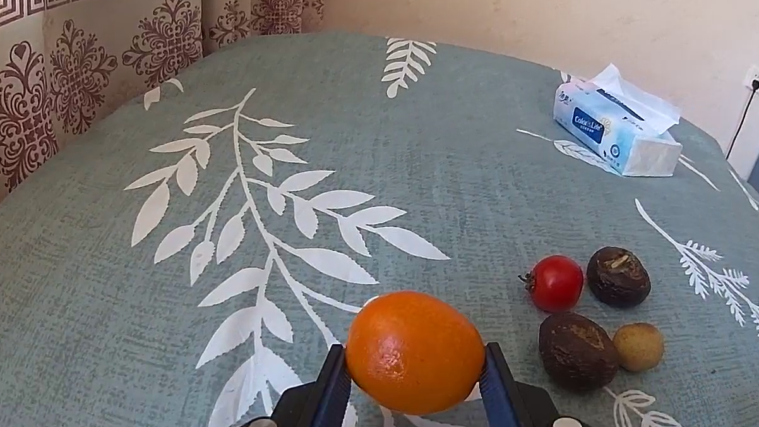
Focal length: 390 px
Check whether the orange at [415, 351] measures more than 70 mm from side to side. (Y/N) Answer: N
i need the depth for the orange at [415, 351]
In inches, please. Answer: That's 4.0 in.
